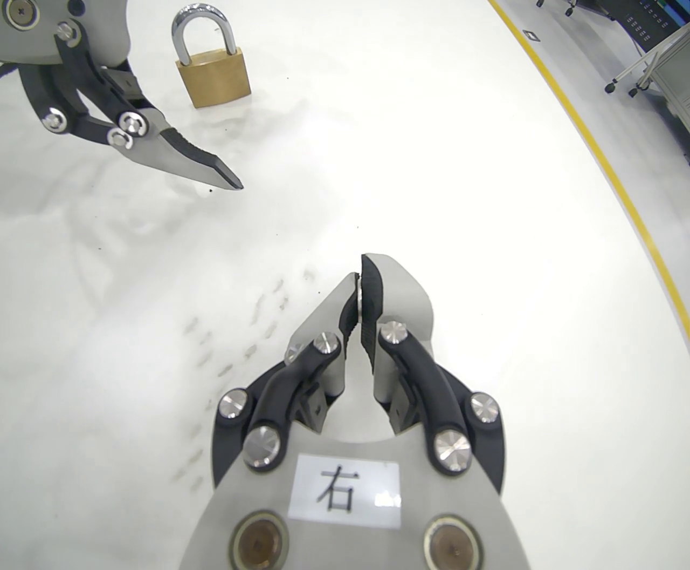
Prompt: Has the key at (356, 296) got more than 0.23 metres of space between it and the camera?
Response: No.

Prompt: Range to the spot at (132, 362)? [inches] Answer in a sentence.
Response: The spot at (132, 362) is at a depth of 5.0 inches.

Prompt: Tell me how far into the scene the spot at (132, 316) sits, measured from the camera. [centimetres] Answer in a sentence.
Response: The estimated depth of the spot at (132, 316) from the camera is 13.4 centimetres.

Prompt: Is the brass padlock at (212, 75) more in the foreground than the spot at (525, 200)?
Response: Yes.

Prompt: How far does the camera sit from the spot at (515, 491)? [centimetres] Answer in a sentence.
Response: The estimated depth of the spot at (515, 491) from the camera is 13.4 centimetres.

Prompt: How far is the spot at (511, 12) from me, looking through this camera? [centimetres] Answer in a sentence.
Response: The z-distance from the camera to the spot at (511, 12) is 173.2 centimetres.

